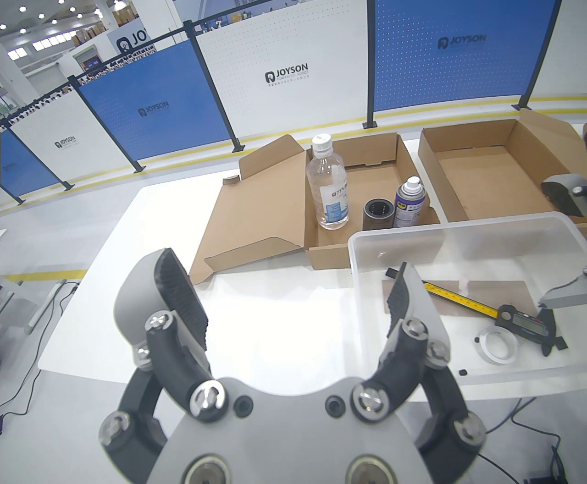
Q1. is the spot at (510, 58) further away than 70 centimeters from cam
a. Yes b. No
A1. a

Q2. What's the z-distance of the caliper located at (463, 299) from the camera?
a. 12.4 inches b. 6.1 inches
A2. a

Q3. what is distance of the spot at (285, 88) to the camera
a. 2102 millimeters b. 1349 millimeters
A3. a

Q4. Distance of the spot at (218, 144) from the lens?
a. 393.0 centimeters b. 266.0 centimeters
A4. b

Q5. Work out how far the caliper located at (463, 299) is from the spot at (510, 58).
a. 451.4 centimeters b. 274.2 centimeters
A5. b

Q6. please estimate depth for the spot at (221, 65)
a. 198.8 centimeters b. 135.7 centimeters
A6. a

